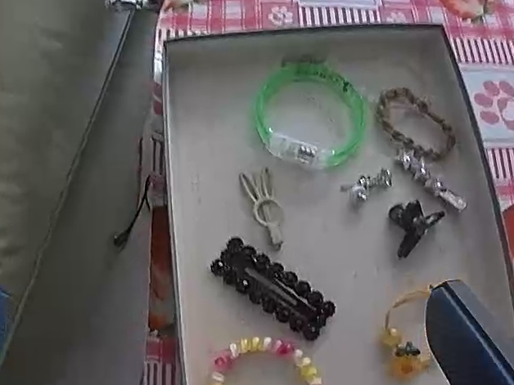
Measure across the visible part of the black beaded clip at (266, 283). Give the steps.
Actual span: about 7.9 cm
Opposite edges: (220, 251), (325, 324)
Span in pixels = sqrt((325 - 220)^2 + (324 - 251)^2) = 128 px
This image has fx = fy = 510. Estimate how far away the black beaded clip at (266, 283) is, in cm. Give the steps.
Depth = focal length * actual span / span in pixels = 510 * 7.9 / 128 = 31.5 cm
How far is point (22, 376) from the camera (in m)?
0.470
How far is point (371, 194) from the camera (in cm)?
32.3
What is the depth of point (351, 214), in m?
0.318
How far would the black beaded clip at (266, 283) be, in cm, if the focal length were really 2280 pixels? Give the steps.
Depth = focal length * actual span / span in pixels = 2280 * 7.9 / 128 = 140.7 cm
